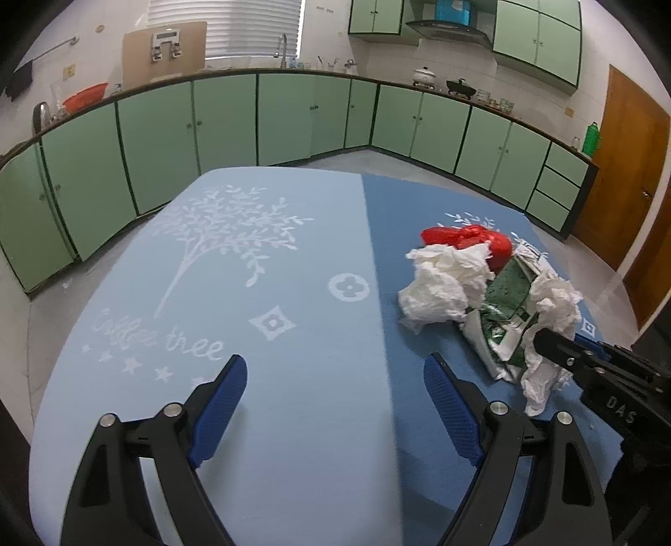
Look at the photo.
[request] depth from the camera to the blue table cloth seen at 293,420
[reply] From the viewpoint of this photo, the blue table cloth seen at 293,420 is 12.6 cm away.
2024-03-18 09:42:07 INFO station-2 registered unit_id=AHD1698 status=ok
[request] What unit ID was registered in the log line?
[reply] The registered unit ID was AHD1698.
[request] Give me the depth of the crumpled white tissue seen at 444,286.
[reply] The distance from the camera to the crumpled white tissue seen at 444,286 is 15.2 cm.
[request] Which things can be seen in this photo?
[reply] There are green cabinets, a blue-covered table, crumpled white and red plastic, a green and white wrapper, a wooden door, a faucet and black grippers.
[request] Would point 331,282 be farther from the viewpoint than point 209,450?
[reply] yes
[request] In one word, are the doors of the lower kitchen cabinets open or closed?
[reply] Closed
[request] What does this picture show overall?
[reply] Black robot grippers with blue pads are at a table with a blue cloth and a pile of crumpled bags and wrappers, in a kitchen with green cabinets.
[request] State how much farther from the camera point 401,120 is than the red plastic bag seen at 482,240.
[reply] The additional distance from the camera to point 401,120, beyond the red plastic bag seen at 482,240, is 179.3 cm.
